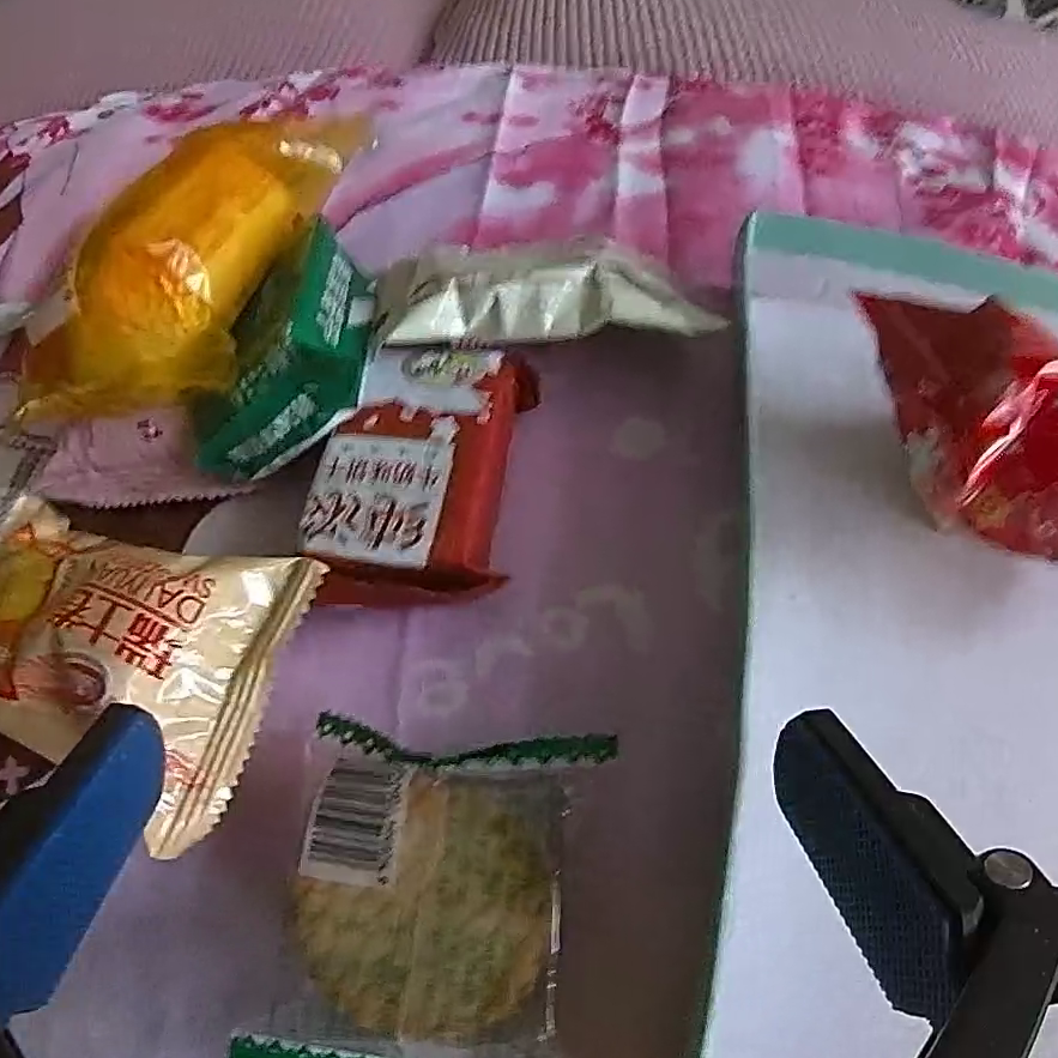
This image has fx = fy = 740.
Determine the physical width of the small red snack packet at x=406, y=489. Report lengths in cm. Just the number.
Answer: 4.2
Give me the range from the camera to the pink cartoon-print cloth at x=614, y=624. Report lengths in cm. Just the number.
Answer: 16.2
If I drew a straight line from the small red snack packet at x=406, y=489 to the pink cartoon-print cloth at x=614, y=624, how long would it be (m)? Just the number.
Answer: 0.055
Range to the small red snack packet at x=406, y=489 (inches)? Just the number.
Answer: 6.3
